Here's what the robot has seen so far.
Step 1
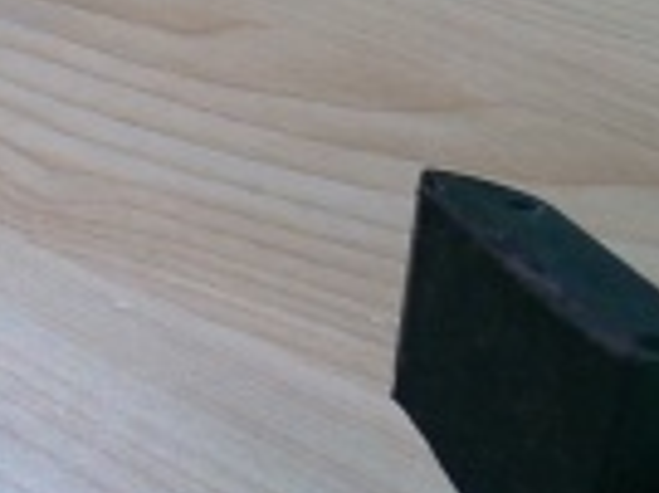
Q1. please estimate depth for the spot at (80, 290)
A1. Depth: 167 millimeters.

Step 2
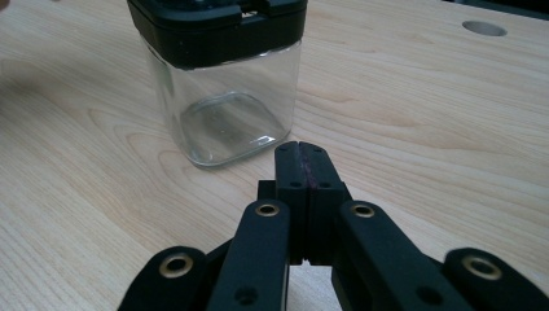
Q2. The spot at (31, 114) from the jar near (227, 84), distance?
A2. Close to 158 millimeters.

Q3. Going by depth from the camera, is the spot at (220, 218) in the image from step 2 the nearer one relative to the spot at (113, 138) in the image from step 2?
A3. yep

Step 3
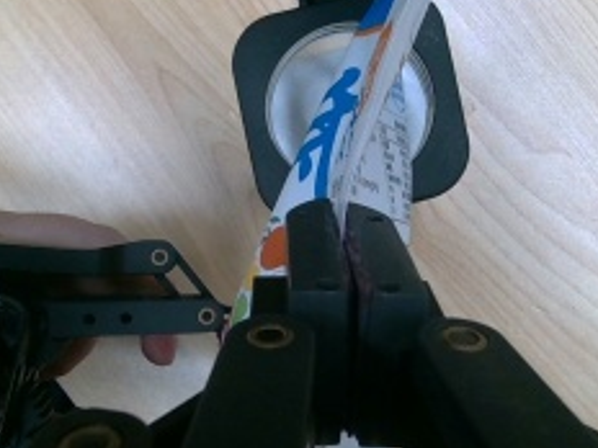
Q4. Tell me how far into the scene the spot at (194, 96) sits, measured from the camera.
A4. Its depth is about 276 millimeters.

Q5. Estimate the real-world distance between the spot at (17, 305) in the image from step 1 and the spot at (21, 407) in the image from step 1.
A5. Approximately 20 millimeters.

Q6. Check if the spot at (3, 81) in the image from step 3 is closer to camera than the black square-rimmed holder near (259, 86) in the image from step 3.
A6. nope

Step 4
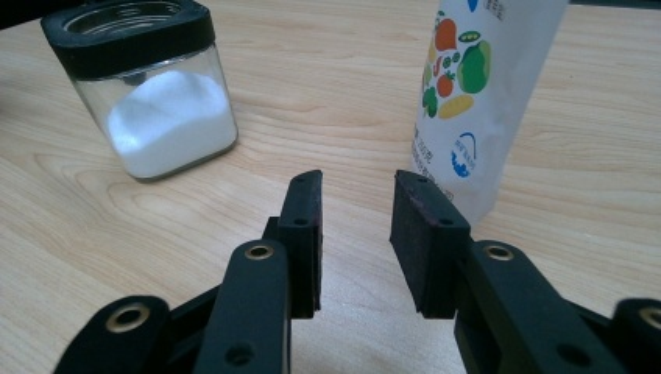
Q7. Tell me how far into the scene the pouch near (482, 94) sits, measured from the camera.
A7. 128 millimeters.

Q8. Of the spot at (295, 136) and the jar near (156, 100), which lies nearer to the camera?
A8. the jar near (156, 100)

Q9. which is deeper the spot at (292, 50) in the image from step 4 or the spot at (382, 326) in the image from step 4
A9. The spot at (292, 50) in the image from step 4, I'd say.

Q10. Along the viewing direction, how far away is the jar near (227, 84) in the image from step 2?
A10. Close to 138 millimeters.

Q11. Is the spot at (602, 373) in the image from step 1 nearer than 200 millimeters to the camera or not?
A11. yep

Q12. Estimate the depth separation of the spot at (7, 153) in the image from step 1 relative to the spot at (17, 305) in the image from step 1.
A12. The gap is 26 millimeters.

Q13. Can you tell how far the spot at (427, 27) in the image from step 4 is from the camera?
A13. Depth: 370 millimeters.

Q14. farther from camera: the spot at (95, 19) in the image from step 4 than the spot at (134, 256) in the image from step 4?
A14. yep

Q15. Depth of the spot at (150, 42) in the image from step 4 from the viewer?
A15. I'd say 156 millimeters.

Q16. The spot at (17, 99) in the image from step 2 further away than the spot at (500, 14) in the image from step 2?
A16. nope

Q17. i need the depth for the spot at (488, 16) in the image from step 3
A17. Maybe 268 millimeters.

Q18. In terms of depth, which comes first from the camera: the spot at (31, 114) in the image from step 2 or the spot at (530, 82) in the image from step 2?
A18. The spot at (31, 114) in the image from step 2 is closer.

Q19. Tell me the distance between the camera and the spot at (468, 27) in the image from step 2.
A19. Depth: 343 millimeters.

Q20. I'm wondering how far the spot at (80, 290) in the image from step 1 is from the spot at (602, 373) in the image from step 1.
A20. About 105 millimeters.

